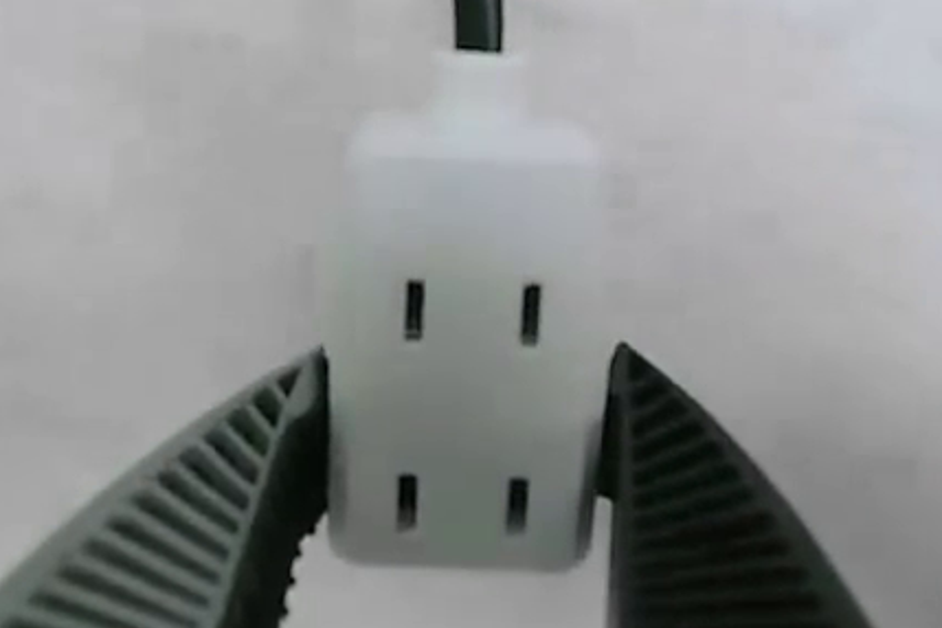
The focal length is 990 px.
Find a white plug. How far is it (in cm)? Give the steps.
Location: (466, 334)
Edges: (466, 53), (466, 565)
Apparent size = 565 - 53 = 512 px
Actual size ≈ 5.9 cm
Depth = focal length × actual size / apparent size = 990 × 5.9 / 512 = 11.4 cm
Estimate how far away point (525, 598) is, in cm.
18.5
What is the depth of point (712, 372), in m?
0.162
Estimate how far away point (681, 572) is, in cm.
9.0
